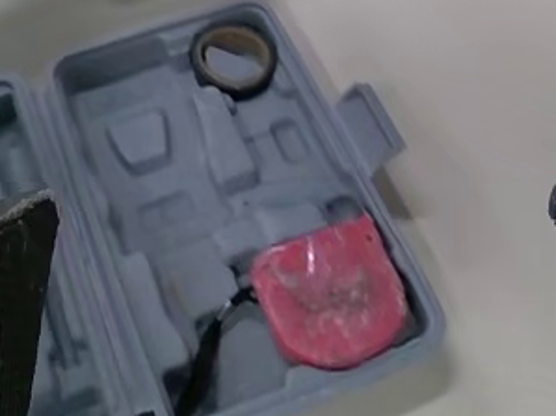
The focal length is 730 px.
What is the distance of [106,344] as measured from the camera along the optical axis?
0.284m

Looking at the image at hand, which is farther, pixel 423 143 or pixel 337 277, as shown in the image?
pixel 423 143

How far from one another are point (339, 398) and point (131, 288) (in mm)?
95

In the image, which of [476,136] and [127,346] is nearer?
[127,346]

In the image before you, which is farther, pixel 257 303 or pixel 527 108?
pixel 527 108

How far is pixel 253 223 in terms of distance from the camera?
1.058ft

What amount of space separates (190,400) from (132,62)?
0.564 ft

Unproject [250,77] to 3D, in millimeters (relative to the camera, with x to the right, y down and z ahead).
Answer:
(-14, -66, 363)

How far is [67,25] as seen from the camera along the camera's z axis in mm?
390

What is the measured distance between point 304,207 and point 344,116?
0.162ft

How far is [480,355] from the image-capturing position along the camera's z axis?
0.313 meters

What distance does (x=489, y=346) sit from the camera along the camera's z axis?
31.5 cm

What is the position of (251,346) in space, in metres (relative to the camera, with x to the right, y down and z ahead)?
(-0.011, 0.056, 0.302)

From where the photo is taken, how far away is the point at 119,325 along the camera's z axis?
0.289m

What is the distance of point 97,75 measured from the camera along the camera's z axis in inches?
14.17

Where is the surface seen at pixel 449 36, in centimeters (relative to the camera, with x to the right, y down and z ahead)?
(9.4, -9.5, 40.1)

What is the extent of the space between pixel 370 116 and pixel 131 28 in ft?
0.427

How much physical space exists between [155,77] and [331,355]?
0.544ft

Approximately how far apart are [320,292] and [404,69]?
0.147 meters

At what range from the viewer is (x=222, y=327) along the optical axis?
30.3 centimetres

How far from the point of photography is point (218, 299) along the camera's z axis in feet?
1.010
